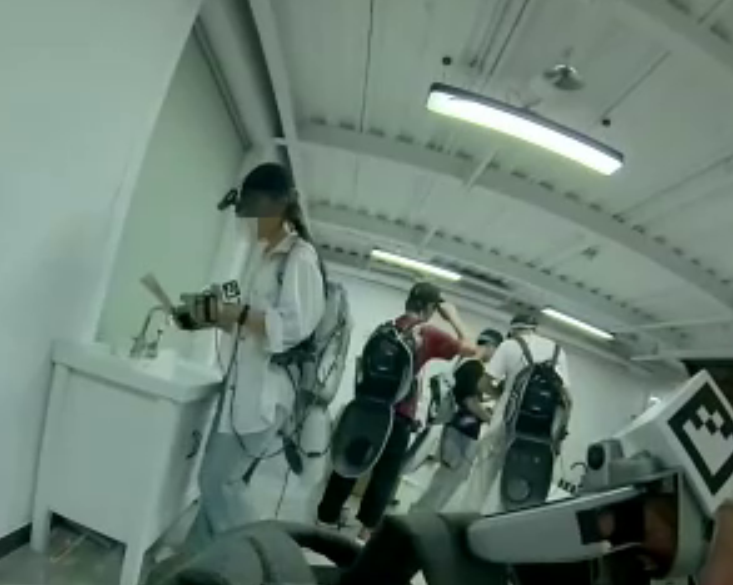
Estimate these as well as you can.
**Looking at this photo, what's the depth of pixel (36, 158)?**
~817 mm.

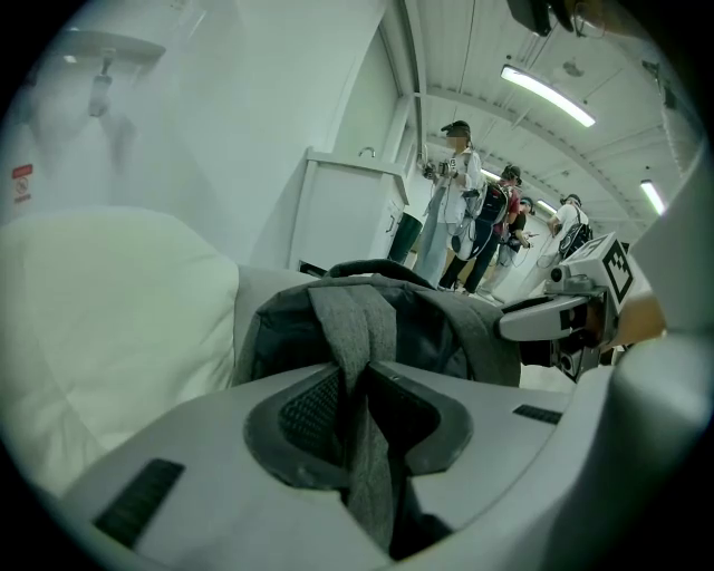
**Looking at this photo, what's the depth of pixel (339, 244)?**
~905 mm.

